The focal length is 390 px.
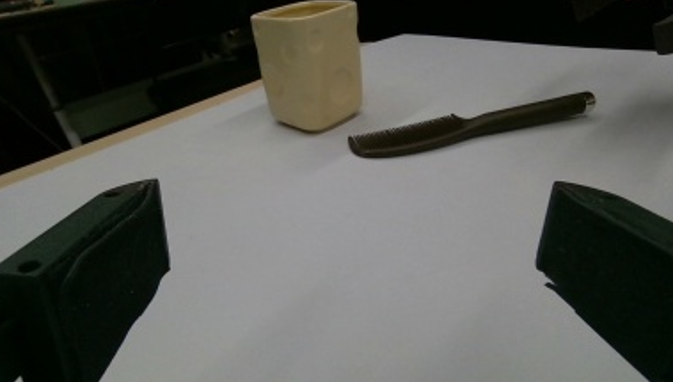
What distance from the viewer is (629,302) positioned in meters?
0.072

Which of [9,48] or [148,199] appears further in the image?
[9,48]

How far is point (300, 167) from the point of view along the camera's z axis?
0.337 m

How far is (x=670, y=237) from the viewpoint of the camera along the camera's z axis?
0.069 meters

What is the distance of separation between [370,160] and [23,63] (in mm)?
1537

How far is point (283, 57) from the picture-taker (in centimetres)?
35.7

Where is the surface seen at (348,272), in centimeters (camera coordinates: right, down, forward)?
(0.7, 4.8, 22.7)

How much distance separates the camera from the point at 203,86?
4.206ft

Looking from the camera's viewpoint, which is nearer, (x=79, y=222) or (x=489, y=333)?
(x=79, y=222)

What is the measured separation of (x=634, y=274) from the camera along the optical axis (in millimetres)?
70

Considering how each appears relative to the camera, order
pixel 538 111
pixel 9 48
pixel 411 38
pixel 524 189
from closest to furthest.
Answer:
pixel 524 189
pixel 538 111
pixel 411 38
pixel 9 48

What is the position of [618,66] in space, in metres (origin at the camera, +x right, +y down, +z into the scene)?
(0.339, -0.150, 0.471)

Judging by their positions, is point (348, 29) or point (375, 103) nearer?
point (348, 29)

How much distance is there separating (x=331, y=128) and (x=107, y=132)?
1.515 meters

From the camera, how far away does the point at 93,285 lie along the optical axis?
2.56 inches

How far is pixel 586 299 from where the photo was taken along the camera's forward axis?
0.264ft

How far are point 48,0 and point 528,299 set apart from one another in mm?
1355

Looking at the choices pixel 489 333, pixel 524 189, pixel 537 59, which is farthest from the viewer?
pixel 537 59

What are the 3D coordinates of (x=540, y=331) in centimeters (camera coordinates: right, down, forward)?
(9.7, 6.7, 18.5)

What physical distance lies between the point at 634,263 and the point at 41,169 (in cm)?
53.5

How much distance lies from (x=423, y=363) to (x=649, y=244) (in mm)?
129

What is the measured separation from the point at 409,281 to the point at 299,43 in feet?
0.757

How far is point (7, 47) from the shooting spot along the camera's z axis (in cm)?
127.3
